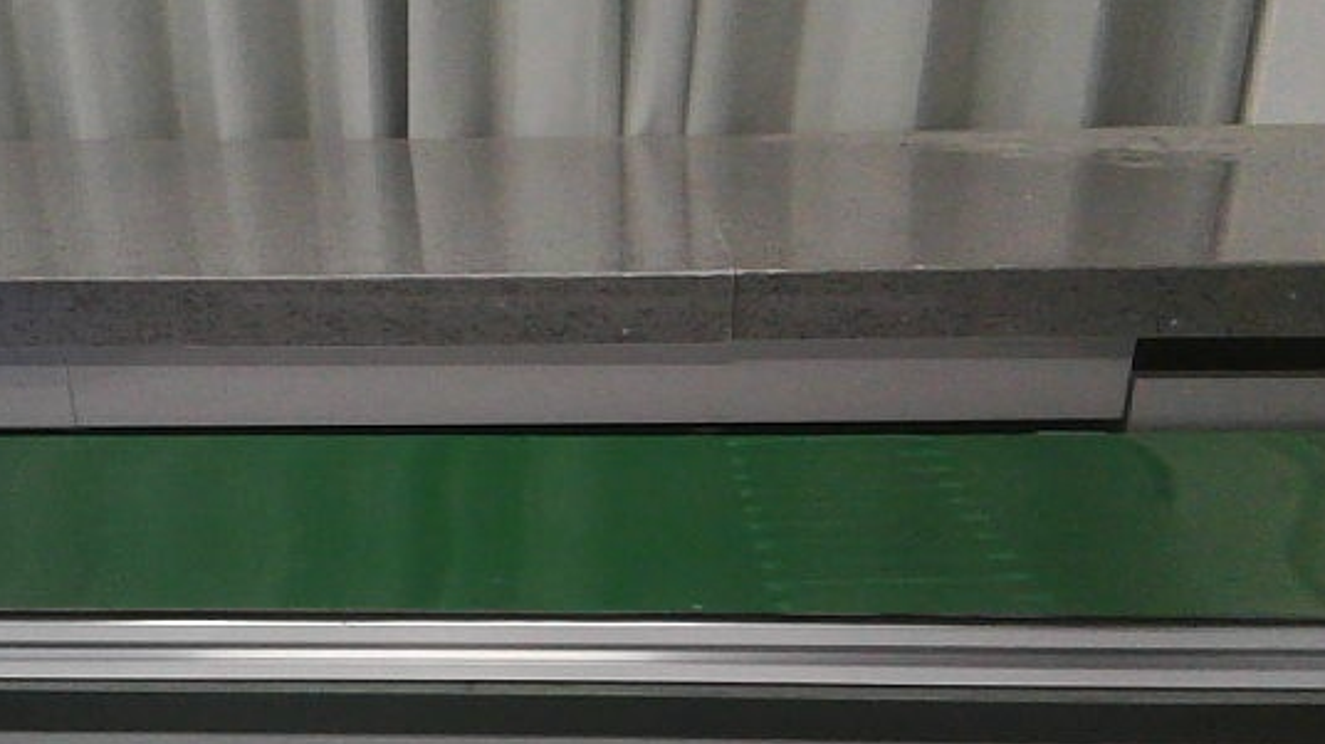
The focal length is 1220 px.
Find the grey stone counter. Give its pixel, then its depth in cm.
(1224, 233), 119.8 cm
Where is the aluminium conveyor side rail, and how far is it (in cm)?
(376, 653), 36.7 cm
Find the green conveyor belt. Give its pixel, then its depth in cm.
(1017, 525), 40.4 cm
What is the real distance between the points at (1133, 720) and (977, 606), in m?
0.11
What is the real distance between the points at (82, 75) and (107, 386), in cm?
70.0
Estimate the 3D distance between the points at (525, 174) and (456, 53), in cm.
13.5
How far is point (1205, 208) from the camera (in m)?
1.23
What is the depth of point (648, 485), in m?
0.44
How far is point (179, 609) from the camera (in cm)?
36.3
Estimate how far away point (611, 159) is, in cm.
123.2
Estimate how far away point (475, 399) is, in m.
0.70
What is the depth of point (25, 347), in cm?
68.7
